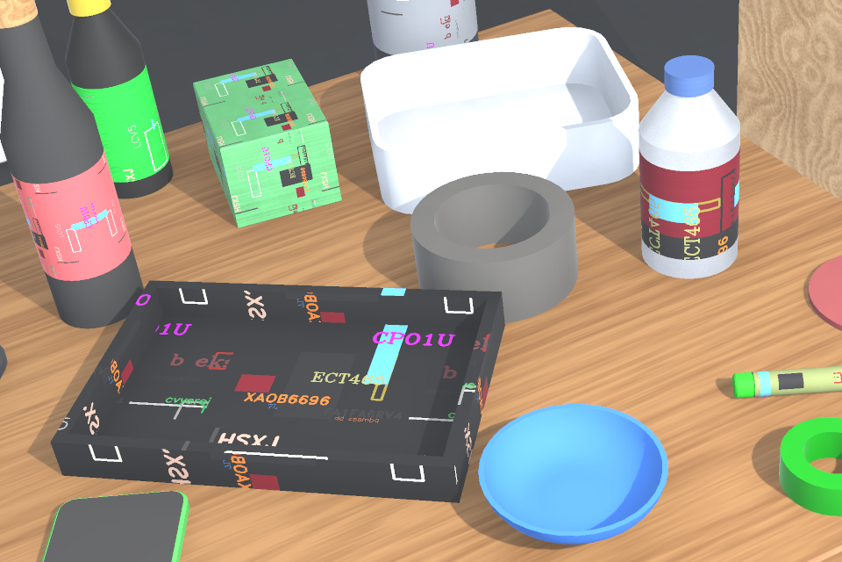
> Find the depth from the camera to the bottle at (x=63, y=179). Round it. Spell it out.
eighty-six centimetres
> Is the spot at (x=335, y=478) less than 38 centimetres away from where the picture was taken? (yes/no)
no
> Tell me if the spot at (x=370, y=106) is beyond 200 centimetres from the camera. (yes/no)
no
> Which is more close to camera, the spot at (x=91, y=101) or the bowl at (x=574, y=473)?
the bowl at (x=574, y=473)
